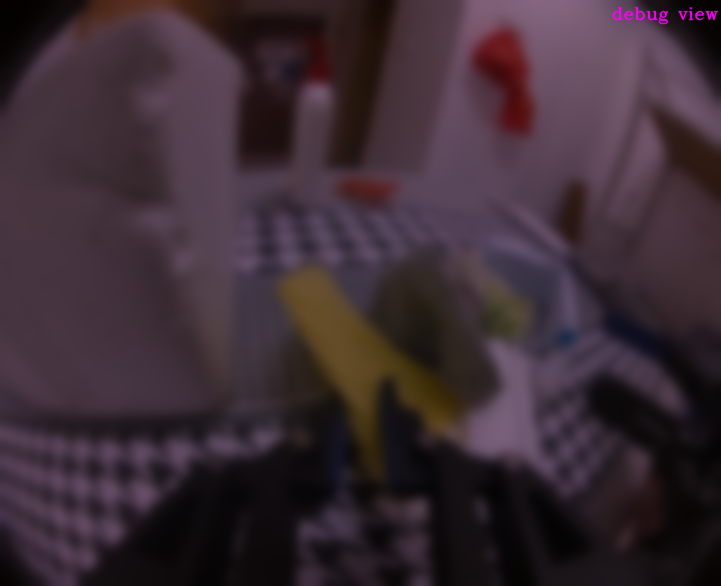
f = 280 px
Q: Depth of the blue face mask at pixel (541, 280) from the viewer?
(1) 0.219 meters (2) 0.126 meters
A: 1
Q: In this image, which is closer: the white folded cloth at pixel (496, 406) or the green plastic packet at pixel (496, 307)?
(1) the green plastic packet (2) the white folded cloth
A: 2
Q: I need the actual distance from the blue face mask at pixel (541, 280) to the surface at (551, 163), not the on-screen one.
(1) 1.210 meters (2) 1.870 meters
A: 2
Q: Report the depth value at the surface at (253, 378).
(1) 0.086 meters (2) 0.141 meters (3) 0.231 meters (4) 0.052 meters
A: 2
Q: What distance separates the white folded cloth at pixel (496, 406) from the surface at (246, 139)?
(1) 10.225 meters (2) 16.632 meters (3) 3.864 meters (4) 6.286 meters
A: 3
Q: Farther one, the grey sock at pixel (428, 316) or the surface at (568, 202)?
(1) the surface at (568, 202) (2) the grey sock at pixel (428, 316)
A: 1
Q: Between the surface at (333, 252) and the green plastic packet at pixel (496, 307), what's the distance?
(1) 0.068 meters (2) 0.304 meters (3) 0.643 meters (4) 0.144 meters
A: 4
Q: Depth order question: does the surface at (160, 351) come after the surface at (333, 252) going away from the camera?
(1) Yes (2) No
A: 2
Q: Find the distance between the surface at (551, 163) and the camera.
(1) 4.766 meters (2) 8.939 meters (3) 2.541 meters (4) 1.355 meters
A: 4
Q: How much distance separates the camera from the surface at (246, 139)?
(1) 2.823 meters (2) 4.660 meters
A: 1
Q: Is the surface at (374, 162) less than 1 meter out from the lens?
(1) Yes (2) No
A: 2
